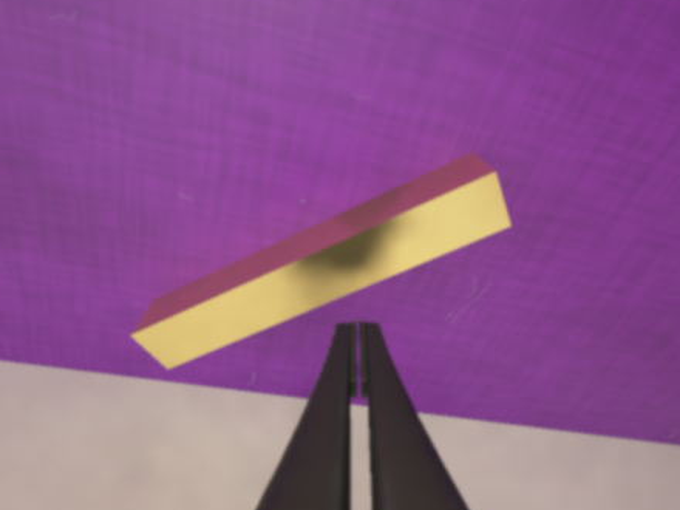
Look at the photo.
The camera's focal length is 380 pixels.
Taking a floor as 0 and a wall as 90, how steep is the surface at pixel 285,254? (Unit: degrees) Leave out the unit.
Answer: 90
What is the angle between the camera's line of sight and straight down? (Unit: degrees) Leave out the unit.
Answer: 32
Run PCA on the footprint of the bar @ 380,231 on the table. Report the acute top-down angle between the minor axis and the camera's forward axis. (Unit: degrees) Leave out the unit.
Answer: 26
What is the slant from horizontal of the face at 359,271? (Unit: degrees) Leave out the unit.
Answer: 0
